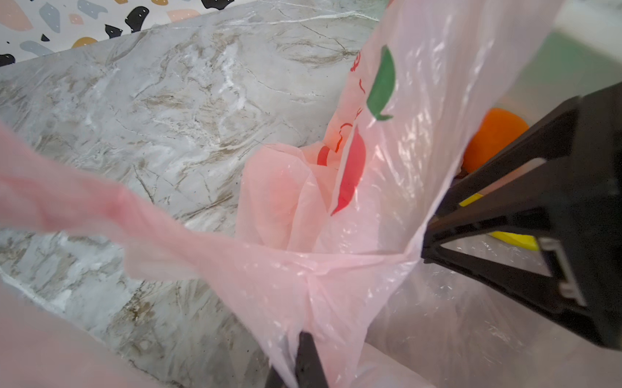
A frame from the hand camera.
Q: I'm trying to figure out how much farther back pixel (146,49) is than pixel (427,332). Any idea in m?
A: approximately 0.192 meters
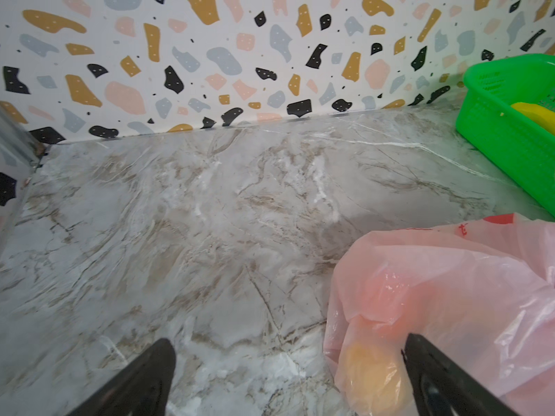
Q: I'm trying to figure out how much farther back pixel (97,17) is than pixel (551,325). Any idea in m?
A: approximately 0.214 meters
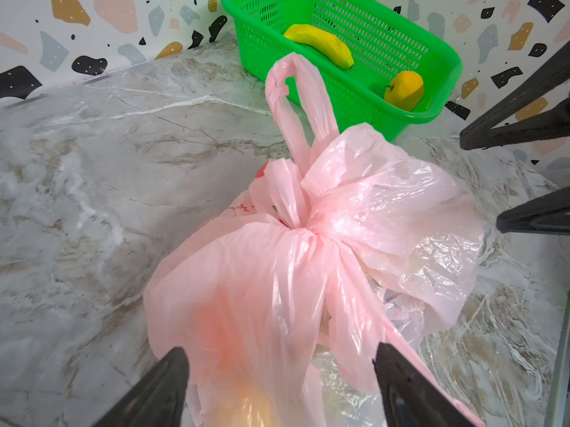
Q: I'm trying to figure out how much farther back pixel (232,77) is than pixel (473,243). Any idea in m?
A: approximately 0.268 meters
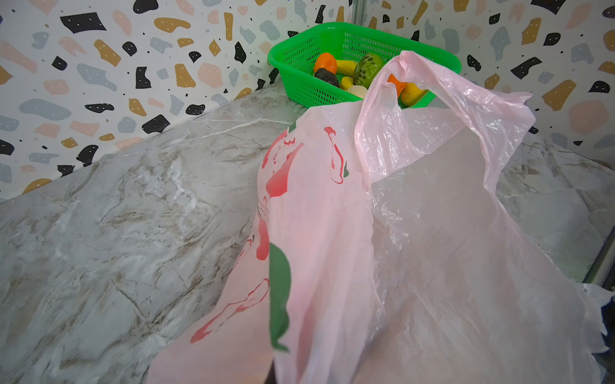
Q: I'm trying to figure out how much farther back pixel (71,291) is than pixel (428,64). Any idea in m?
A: approximately 0.119 meters
